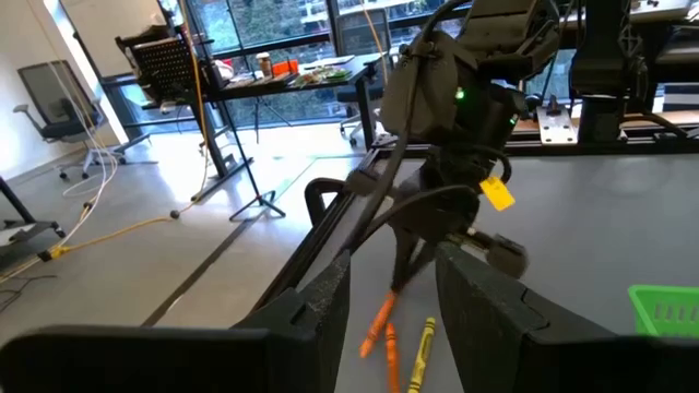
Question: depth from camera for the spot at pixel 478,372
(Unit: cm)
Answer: 7.4 cm

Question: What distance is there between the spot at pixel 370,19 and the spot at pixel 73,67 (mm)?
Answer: 3098 mm

